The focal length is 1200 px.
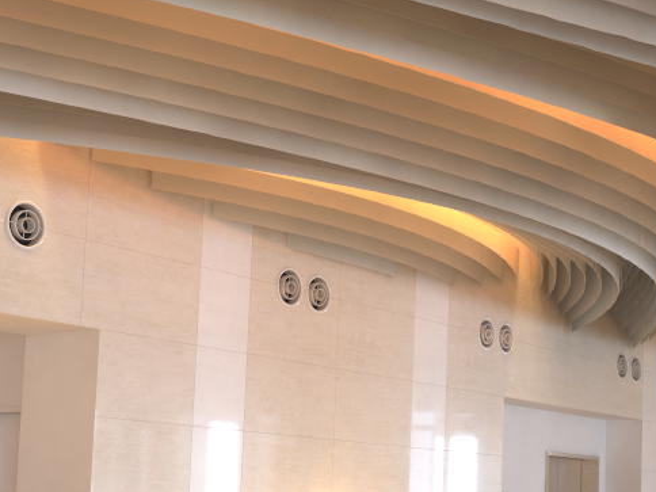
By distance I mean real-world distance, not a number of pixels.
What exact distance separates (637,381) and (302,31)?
37.4 ft

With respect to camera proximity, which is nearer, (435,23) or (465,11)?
(465,11)

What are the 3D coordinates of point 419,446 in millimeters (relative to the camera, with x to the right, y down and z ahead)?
(911, 1991, 11878)

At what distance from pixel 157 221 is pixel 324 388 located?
7.92 ft

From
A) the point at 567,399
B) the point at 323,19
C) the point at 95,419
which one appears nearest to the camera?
the point at 323,19

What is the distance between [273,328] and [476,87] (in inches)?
142

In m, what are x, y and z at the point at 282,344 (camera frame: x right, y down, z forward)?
(-0.39, 0.86, 10.42)

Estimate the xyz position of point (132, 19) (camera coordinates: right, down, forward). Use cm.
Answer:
(-103, -118, 641)

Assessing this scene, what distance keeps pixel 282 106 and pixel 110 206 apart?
2.48 meters

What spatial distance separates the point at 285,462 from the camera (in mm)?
10293

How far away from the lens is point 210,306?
385 inches

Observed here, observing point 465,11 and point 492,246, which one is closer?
point 465,11

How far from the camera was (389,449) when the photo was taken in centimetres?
1148

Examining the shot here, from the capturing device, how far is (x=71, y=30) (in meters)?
6.22

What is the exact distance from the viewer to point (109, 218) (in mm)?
9021

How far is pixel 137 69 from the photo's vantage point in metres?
6.53

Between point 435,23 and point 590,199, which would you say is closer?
point 435,23

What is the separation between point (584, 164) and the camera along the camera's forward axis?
28.3 feet

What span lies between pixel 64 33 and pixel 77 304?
2.84 metres

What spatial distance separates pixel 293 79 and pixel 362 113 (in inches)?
24.6

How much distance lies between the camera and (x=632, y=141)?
856 centimetres

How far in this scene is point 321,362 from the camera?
10.8 metres

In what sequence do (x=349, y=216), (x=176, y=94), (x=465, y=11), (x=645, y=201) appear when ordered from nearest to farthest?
(x=465, y=11)
(x=176, y=94)
(x=645, y=201)
(x=349, y=216)
